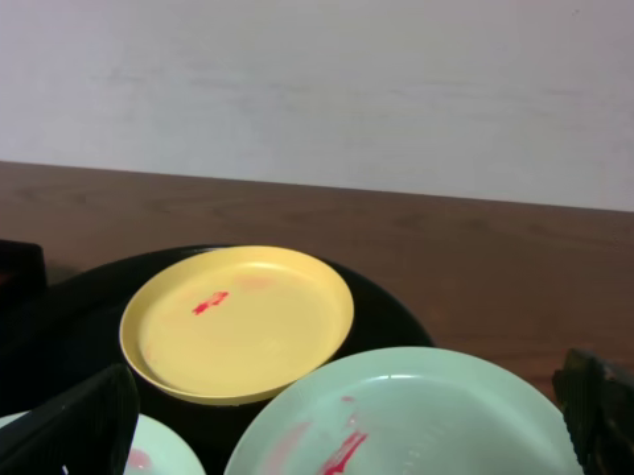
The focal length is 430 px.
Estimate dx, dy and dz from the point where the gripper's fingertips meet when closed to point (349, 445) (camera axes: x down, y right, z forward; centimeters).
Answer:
(9.0, 1.6, 16.1)

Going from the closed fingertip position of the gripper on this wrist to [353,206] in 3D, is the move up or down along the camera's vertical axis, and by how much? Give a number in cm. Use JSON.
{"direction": "up", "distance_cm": 7.6}

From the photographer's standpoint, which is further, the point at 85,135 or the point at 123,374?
the point at 85,135

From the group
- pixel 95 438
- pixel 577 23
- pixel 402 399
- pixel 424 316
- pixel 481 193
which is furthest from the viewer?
pixel 481 193

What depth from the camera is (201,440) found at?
27.0 centimetres

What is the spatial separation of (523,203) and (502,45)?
0.212m

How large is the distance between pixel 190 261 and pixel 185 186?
0.820 ft

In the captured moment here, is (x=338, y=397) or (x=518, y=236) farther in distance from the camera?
(x=518, y=236)

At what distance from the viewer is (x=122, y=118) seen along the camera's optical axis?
0.641m

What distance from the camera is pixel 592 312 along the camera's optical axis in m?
0.379

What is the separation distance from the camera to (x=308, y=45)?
542mm

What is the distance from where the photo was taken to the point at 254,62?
0.565m

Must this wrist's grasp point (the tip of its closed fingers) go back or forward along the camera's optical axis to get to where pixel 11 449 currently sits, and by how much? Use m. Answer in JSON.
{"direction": "back", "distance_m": 0.031}

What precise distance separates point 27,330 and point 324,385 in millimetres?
246

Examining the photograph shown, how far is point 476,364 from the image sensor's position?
278mm

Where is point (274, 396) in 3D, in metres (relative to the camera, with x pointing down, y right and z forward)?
(0.108, -0.029, 0.292)

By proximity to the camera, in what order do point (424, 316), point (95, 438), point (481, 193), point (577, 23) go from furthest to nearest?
point (481, 193) > point (577, 23) > point (424, 316) > point (95, 438)

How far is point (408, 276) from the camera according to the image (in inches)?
17.02

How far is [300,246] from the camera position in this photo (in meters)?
0.487

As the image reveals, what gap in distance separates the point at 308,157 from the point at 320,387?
393mm

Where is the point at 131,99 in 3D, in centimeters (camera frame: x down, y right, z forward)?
(-19.8, -26.6, 62.4)

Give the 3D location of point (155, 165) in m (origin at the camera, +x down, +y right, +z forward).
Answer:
(-0.111, -0.249, 0.670)

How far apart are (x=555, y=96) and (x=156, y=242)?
1.669 feet

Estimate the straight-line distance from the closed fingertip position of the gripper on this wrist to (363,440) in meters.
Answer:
0.188

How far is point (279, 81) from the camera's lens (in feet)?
1.870

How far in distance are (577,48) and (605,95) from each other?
0.069 meters
